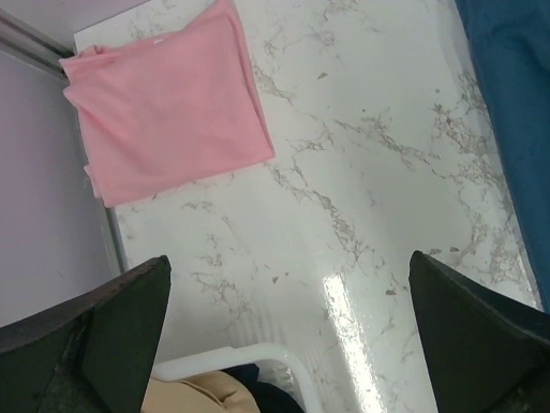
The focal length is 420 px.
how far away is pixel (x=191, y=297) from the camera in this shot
495 mm

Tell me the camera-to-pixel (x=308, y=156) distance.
472 mm

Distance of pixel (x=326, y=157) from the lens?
467 mm

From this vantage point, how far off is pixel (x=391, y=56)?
457 mm

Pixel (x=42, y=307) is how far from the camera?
448 mm

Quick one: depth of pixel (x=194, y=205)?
502 mm

